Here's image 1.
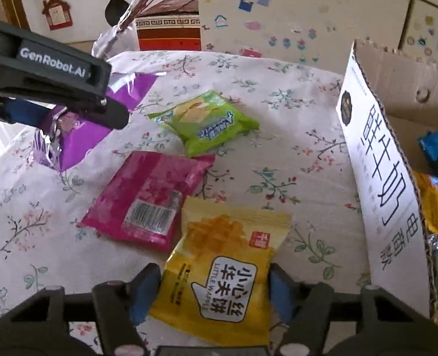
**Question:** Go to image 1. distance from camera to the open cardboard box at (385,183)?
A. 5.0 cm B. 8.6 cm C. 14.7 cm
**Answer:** C

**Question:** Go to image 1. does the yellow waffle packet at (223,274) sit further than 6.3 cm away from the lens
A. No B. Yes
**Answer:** B

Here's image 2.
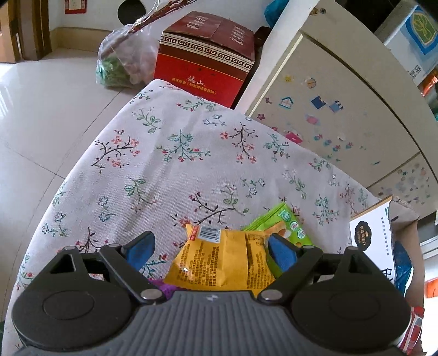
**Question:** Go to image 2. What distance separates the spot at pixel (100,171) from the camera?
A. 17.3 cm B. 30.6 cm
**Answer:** A

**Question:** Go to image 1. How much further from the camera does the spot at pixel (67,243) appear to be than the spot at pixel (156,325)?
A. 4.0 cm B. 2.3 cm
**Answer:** A

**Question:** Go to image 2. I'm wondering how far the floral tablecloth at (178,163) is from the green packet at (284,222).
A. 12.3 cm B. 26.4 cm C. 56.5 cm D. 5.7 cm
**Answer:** A

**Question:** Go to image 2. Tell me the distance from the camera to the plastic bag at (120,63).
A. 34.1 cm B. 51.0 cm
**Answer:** B

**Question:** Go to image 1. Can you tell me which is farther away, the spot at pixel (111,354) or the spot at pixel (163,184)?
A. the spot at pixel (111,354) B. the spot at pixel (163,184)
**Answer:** B

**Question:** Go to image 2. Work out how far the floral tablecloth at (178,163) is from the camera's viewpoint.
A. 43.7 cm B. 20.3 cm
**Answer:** B

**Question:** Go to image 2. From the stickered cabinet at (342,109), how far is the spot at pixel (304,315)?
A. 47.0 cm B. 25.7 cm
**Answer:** B

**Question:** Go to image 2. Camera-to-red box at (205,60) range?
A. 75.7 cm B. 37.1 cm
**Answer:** B

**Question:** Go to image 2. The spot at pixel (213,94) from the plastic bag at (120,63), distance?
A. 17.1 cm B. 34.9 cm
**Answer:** B

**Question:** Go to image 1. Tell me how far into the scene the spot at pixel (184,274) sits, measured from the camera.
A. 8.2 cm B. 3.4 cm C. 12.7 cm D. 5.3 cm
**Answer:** C

